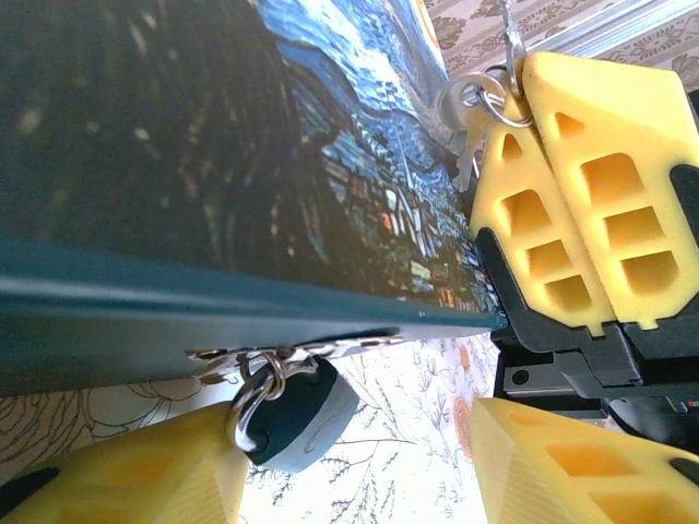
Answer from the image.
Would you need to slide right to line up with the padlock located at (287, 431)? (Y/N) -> N
